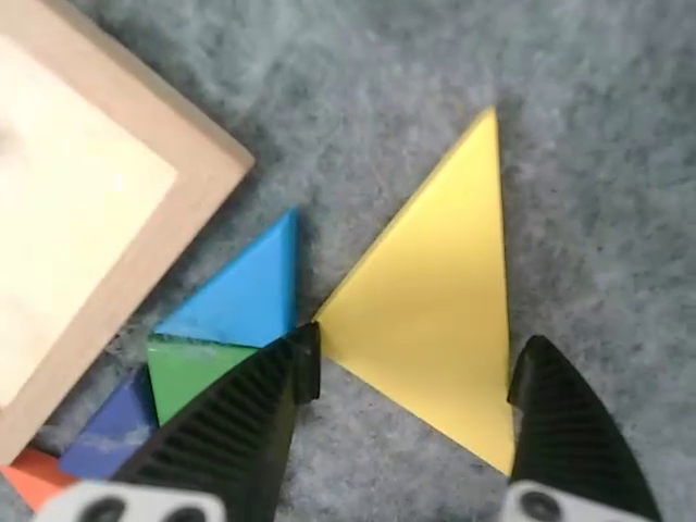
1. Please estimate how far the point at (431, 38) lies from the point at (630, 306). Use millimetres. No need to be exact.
Somewhere around 76 mm.
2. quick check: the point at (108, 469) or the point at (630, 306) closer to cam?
the point at (630, 306)
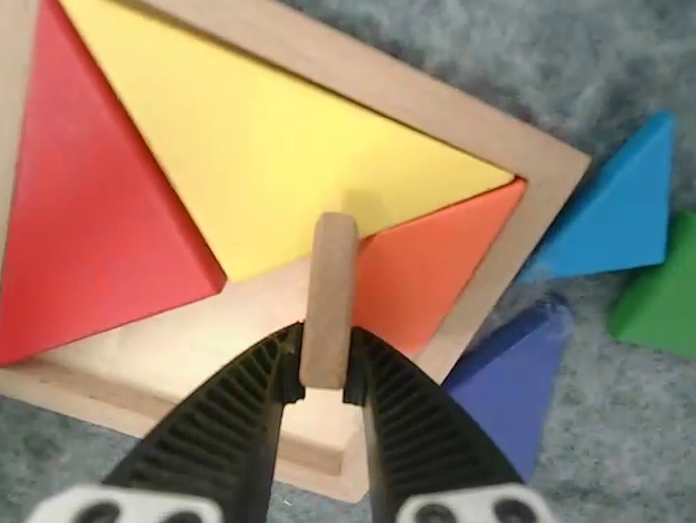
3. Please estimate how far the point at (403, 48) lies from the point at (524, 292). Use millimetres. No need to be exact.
Somewhere around 69 mm.
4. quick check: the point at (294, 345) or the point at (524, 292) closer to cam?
the point at (294, 345)
